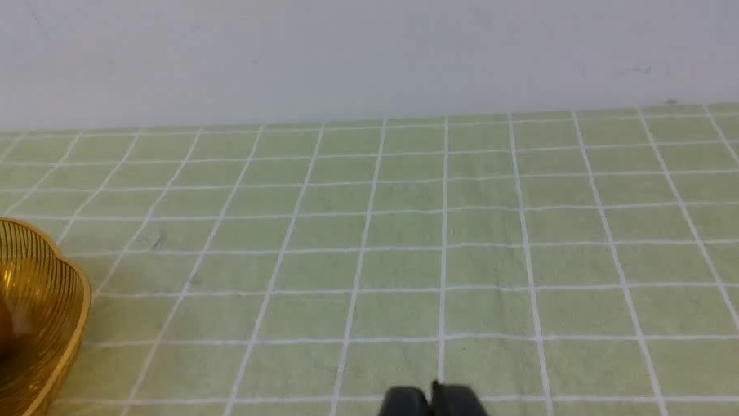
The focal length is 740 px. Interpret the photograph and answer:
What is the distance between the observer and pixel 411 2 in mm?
554

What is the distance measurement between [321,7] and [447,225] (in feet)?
0.66

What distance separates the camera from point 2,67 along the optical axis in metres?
0.62

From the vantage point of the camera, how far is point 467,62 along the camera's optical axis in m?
0.58

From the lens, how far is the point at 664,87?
0.58 metres

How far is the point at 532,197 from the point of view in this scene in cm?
49.8

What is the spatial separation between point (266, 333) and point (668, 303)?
22.0cm

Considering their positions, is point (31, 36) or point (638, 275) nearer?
point (638, 275)

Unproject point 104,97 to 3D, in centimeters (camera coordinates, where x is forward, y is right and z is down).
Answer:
(62.6, -21.7, -9.0)

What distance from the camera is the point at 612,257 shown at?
1.430 ft

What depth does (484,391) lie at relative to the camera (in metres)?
0.35

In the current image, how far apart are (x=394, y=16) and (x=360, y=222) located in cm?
17.1

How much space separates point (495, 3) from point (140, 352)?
0.35m

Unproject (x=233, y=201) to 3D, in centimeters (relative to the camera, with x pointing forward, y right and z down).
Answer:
(52.5, -9.5, -0.4)

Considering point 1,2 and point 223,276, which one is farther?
point 1,2

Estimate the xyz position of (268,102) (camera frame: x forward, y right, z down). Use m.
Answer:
(0.616, -0.082, -0.086)

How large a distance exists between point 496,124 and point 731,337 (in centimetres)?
27.1

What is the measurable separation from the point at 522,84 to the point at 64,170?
0.36 m

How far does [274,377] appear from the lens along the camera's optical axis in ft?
1.23

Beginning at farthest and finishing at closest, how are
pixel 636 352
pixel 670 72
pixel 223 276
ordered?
pixel 670 72
pixel 223 276
pixel 636 352

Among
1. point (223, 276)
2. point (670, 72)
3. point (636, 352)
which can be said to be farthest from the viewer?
point (670, 72)

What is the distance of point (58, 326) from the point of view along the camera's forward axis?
38.4 cm

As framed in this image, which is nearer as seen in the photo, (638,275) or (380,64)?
(638,275)
